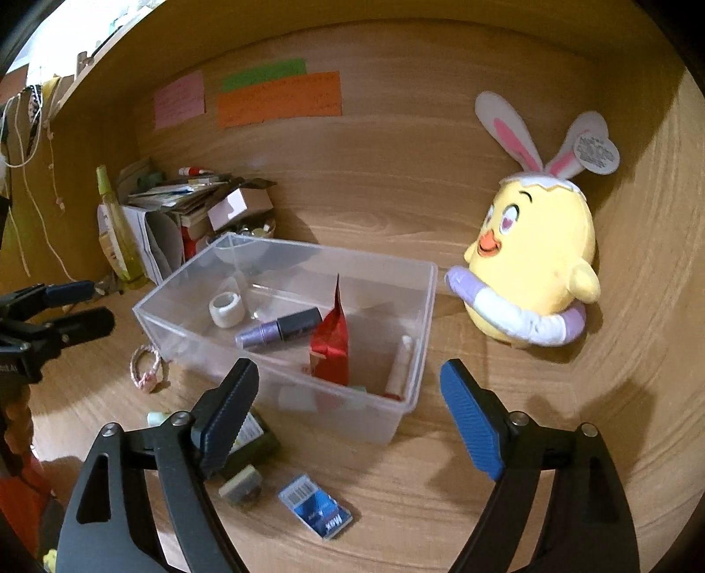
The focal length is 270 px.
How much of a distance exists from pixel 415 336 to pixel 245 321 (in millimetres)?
194

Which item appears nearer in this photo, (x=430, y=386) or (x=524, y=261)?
(x=524, y=261)

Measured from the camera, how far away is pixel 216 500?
143 mm

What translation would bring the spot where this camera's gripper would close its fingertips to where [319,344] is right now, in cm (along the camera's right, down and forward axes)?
(-2.0, -0.1, 5.1)

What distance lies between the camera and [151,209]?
0.969 ft

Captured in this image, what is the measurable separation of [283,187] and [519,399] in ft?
1.346

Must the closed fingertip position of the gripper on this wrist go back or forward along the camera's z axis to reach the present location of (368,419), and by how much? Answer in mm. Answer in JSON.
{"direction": "forward", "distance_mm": 35}

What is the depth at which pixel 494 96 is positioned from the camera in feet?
0.691

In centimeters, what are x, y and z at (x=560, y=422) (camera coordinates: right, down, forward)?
(20.2, 12.2, 17.7)

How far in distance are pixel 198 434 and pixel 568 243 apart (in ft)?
0.856

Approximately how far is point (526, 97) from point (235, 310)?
0.428 metres

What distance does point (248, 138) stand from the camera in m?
0.351

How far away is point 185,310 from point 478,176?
1.262ft

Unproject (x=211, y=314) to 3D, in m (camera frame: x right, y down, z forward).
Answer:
(-0.155, 0.025, 0.282)

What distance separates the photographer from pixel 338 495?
15.5 centimetres

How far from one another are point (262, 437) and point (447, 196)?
33.4 centimetres

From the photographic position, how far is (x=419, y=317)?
29.4 centimetres

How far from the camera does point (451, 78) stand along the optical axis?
0.754ft

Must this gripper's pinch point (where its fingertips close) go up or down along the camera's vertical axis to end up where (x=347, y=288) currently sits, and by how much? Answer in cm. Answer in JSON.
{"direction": "up", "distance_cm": 4.1}

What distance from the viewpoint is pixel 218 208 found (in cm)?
35.0

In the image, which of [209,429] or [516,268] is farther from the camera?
[516,268]

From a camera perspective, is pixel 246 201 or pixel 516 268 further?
pixel 246 201

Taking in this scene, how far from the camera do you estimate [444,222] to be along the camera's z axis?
34.4 cm

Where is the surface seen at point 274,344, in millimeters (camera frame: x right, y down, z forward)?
(-76, 54, 275)

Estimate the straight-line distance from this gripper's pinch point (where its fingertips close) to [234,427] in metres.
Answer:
0.065

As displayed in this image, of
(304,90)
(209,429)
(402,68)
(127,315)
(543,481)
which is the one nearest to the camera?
(209,429)

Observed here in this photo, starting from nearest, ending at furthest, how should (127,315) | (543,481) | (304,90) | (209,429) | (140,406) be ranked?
(209,429)
(543,481)
(140,406)
(304,90)
(127,315)
